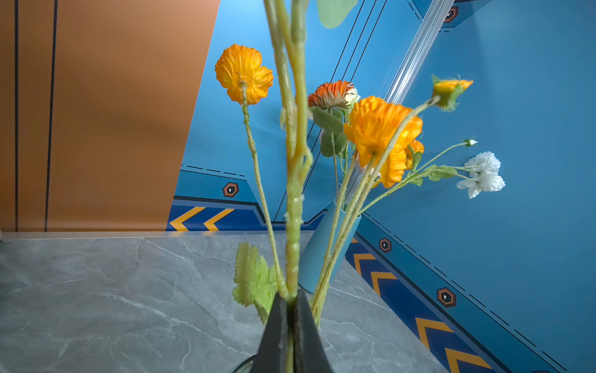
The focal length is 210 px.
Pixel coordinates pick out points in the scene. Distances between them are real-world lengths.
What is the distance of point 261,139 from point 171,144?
0.694 ft

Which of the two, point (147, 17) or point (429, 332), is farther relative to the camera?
point (429, 332)

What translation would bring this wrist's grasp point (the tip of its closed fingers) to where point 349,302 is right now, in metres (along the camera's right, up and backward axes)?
(0.156, -0.244, -0.454)

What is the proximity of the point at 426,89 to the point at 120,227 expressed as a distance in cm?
91.9

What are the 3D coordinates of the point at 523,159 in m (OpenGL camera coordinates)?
(0.541, 0.050, -0.482)

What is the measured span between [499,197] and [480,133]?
16.2cm

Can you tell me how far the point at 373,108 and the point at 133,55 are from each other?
414 millimetres

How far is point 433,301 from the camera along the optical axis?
0.583 m

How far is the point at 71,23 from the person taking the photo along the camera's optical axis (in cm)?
30.8

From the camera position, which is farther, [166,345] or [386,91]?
[386,91]

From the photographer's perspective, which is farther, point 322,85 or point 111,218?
point 111,218

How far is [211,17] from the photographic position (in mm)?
390

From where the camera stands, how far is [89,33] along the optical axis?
32.2cm

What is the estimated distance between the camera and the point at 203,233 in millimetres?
559

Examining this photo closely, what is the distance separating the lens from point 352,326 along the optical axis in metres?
0.484

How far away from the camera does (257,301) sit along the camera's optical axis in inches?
5.93

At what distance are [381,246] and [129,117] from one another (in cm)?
76.4

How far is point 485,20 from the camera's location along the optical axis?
56.7cm

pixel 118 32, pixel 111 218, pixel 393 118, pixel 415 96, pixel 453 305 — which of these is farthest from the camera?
pixel 415 96

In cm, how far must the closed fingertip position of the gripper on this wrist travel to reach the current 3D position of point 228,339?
33.9

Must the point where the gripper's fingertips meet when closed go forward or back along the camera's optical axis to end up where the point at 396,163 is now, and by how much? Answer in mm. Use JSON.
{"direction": "forward", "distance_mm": 58}

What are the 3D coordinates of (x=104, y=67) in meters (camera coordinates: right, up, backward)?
(-0.309, 0.179, -0.347)

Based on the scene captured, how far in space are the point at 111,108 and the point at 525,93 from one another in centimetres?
88.9

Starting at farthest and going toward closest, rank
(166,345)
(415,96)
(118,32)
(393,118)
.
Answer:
(415,96) > (118,32) > (166,345) > (393,118)

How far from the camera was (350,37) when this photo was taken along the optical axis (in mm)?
561

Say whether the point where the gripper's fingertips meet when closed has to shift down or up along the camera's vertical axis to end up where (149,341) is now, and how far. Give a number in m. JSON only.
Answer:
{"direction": "down", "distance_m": 0.166}

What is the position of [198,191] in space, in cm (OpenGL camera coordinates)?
(-23.4, -2.2, -53.2)
